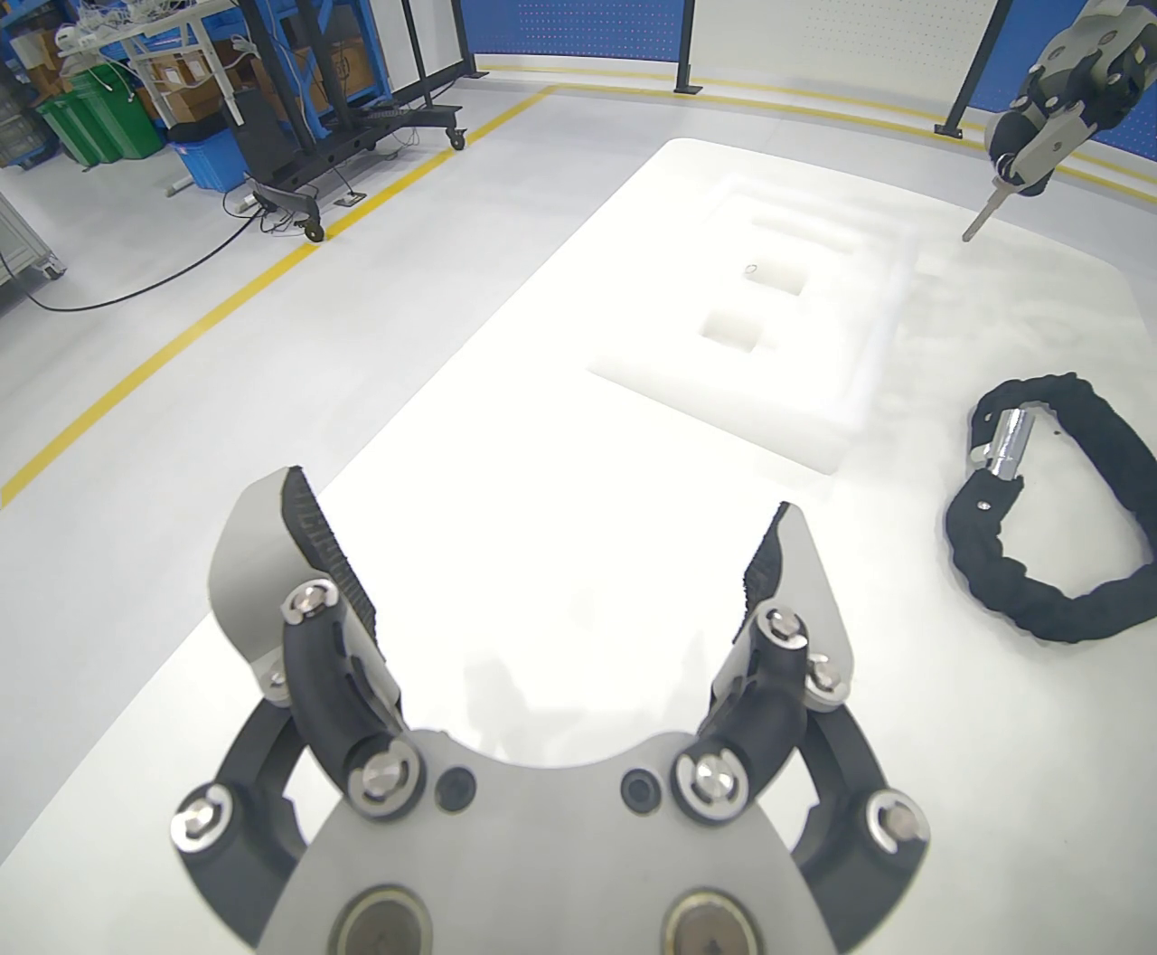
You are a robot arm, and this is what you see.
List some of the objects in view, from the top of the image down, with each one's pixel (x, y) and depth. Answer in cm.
- cardboard box: [350, 60], 223.6 cm
- cardboard box: [193, 104], 192.5 cm
- black wheeled stand: [351, 133], 200.8 cm
- blue plastic bin: [217, 163], 205.3 cm
- white foam block: [776, 330], 32.5 cm

